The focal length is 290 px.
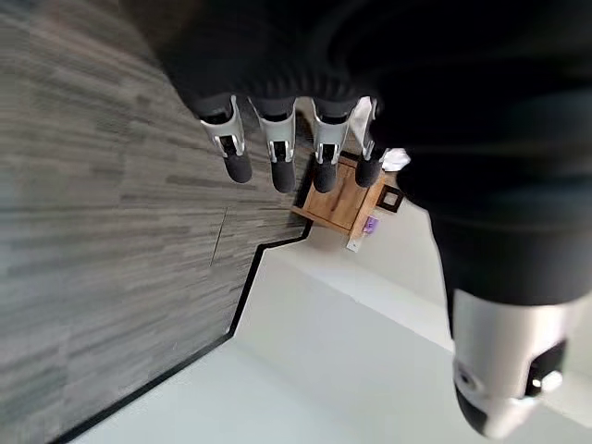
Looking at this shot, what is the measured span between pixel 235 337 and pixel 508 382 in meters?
1.79

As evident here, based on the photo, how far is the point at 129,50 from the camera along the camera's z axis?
0.65m

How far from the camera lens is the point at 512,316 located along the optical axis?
0.06 metres

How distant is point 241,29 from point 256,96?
20mm

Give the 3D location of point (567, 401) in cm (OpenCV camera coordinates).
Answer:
(111.6, 68.8, 120.7)

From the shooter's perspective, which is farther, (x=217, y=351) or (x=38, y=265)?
(x=217, y=351)

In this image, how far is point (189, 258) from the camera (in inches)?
44.93

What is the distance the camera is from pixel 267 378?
61.23 inches

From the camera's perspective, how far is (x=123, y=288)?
0.94 m

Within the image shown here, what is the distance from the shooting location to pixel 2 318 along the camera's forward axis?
2.183 ft

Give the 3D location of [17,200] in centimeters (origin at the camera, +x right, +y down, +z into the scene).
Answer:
(-58.7, -7.9, 59.3)

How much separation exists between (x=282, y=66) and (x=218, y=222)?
3.867ft

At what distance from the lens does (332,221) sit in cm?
161.5

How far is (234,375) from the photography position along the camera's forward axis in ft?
4.90

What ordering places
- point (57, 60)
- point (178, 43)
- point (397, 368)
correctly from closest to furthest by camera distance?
point (178, 43) → point (57, 60) → point (397, 368)

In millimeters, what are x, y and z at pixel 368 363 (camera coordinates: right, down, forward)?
(316, 595, 1387)

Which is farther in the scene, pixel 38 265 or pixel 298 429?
pixel 298 429

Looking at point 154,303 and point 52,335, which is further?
point 154,303

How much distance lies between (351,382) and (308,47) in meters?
1.58

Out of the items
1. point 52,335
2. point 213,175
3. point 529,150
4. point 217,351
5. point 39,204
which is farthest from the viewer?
point 217,351

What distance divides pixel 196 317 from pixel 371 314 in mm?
827

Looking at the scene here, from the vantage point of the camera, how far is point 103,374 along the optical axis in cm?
102.9

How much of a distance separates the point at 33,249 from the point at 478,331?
2.899 feet
